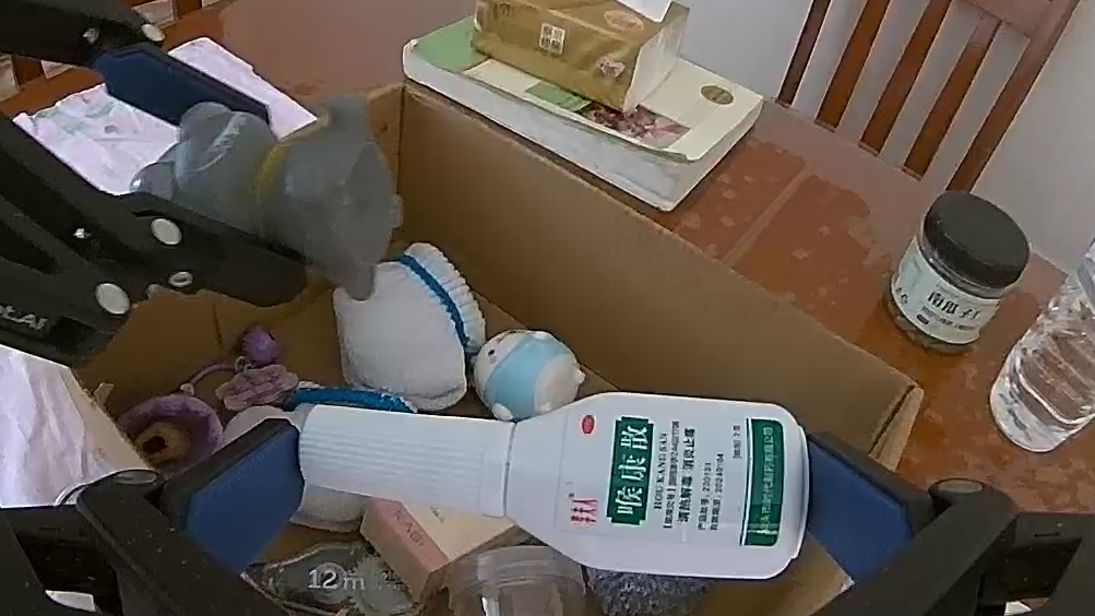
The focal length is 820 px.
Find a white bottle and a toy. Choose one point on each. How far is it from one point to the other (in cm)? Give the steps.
White bottle: pixel (678, 486), depth ≈ 11.7 cm
Toy: pixel (526, 372), depth ≈ 35.8 cm
Offset across the image ≈ 3.6 cm
Depth offset = 35.8 − 11.7 = 24.1 cm
Total distance = √(offset across the image² + depth offset²) = √(3.6² + 24.1²) = 24.4 cm
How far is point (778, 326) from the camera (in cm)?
32.7
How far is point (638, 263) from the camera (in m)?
0.359
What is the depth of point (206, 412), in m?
0.318
